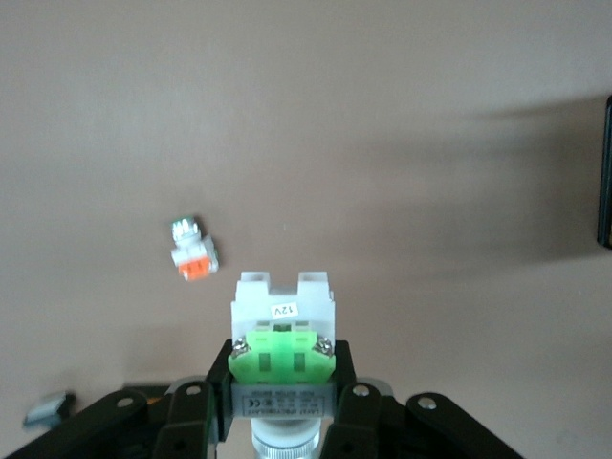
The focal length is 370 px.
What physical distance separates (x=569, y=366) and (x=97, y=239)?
1.882ft

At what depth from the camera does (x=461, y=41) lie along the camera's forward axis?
355 millimetres

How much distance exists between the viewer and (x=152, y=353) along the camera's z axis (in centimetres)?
44.7

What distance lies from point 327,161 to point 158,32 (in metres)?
0.21

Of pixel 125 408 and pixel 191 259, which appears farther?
pixel 191 259

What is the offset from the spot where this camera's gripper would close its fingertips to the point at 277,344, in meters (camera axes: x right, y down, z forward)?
(0.000, -0.024, -0.038)

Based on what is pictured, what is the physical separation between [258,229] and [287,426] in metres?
0.28

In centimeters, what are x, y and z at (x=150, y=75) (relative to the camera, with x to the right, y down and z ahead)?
(-15.8, -15.8, 36.6)

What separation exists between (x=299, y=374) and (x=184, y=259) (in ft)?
0.94

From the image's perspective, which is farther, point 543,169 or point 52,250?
point 52,250

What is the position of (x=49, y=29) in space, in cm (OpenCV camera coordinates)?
(-25.1, -19.8, 35.6)

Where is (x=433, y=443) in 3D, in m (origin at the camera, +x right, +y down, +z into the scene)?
(0.034, 0.056, 0.099)

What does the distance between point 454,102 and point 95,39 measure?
0.36m

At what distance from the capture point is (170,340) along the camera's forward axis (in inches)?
17.41

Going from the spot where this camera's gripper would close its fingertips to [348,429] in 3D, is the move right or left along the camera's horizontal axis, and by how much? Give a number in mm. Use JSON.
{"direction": "right", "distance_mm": 20}

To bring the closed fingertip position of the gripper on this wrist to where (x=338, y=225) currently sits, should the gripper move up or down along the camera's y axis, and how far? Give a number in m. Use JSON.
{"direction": "up", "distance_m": 0.071}

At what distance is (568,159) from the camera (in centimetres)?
38.2

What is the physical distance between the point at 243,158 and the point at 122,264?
185 millimetres

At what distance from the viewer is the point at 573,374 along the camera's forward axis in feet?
1.47

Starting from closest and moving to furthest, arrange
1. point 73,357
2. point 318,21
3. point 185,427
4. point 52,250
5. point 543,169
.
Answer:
point 185,427
point 318,21
point 543,169
point 52,250
point 73,357

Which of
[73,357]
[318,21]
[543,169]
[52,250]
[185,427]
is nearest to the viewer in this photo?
[185,427]

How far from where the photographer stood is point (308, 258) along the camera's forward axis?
1.356 feet

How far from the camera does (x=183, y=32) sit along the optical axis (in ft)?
1.17

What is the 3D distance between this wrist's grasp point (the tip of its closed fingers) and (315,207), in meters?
0.25

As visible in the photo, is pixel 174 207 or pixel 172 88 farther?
pixel 174 207

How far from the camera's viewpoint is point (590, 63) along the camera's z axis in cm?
35.8

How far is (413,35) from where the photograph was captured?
13.93 inches
